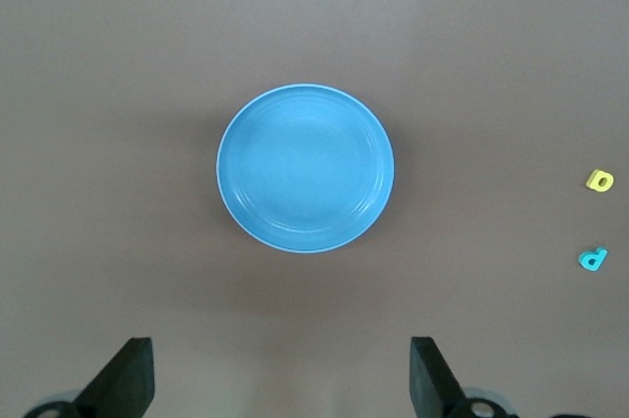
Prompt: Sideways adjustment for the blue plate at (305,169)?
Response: Right 4 millimeters.

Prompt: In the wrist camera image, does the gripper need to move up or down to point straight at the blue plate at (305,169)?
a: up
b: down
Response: a

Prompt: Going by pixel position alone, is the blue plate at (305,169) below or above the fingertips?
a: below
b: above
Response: b

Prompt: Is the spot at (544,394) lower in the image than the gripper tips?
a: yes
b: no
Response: a

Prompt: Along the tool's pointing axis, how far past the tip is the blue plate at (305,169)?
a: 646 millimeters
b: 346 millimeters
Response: b

